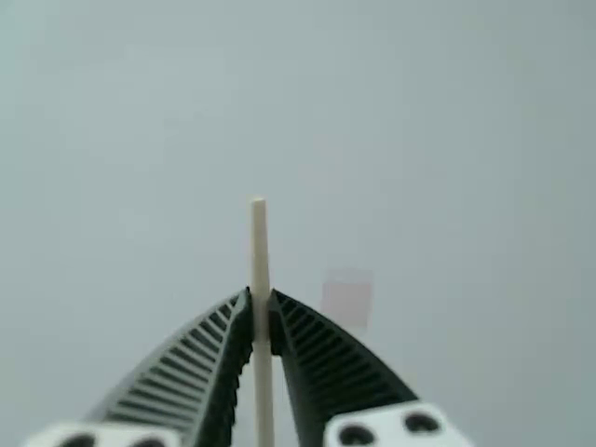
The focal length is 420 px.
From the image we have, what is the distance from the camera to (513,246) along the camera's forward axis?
1.545 feet

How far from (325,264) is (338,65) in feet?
0.665

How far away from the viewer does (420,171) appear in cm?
45.0

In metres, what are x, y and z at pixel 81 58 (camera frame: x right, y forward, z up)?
(-0.185, 0.380, 0.145)

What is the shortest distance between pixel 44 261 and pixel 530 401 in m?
0.540

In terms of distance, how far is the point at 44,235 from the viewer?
382mm

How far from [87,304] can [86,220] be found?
0.078 meters

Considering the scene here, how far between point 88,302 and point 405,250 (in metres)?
0.319

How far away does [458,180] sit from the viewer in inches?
18.02

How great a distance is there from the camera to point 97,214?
38.6cm

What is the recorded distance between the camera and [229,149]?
40.1 centimetres

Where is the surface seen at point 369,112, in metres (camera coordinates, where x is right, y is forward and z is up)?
(0.082, 0.436, 0.111)

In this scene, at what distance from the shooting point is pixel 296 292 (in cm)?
42.4

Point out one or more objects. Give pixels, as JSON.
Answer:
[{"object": "chopstick", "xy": [258, 243]}]

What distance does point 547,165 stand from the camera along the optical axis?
46.0 centimetres
